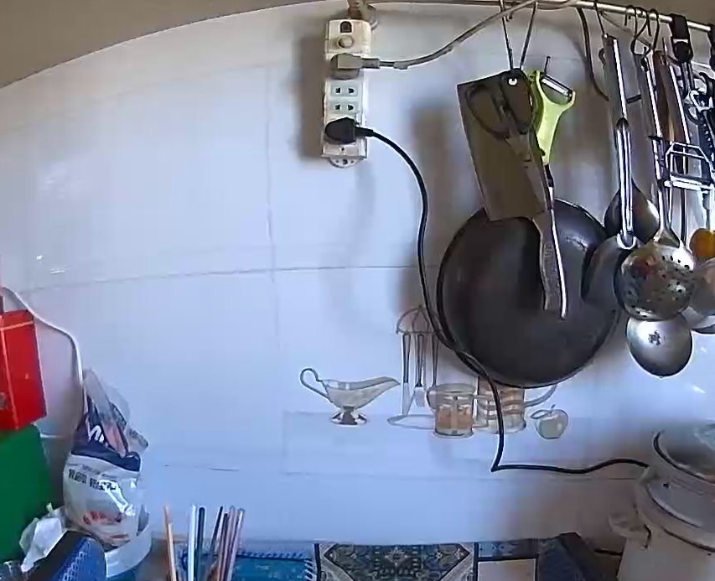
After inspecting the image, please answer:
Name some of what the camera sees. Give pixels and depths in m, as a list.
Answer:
- rice cooker (713, 510): 0.431 m
- strainer (655, 283): 0.560 m

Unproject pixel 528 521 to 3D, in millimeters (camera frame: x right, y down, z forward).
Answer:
(261, 331, 684)

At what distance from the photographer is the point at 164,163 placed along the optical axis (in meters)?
0.707

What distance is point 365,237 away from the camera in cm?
68.4

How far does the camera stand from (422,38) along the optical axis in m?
0.645

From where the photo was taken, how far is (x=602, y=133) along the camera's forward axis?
0.629 meters

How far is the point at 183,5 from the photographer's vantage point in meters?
0.616

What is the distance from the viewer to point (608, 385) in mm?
658

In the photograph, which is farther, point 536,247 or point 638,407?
point 638,407

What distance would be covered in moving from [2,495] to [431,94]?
842 mm

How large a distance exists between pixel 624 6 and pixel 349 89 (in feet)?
1.278

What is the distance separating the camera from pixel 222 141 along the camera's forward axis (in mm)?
695

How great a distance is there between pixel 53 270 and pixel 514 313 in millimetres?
695

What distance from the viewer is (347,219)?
68.5 cm

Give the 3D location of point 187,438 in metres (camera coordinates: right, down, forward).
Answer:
(-0.260, 0.220, 0.738)

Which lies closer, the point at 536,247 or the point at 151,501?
the point at 536,247

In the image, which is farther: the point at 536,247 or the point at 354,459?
the point at 354,459

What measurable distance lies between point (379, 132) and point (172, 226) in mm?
318
